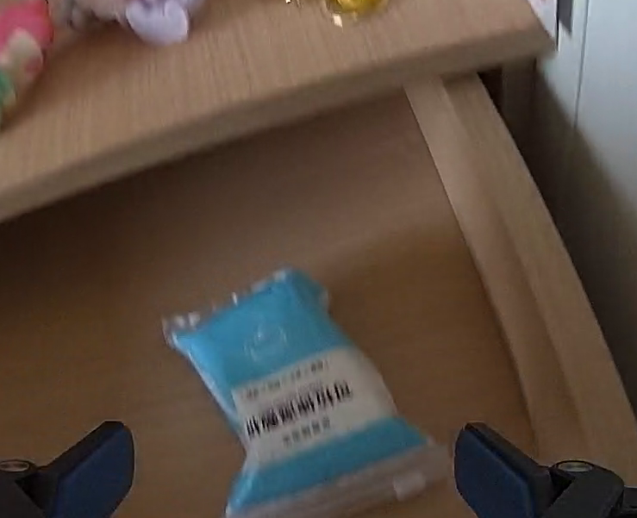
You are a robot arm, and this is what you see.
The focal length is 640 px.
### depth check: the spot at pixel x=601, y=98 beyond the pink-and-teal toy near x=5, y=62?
No

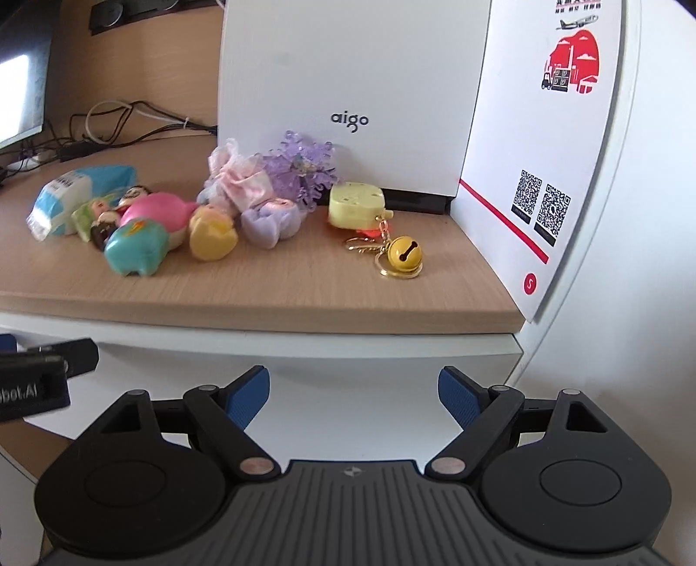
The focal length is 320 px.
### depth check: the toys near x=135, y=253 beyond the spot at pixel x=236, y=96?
No

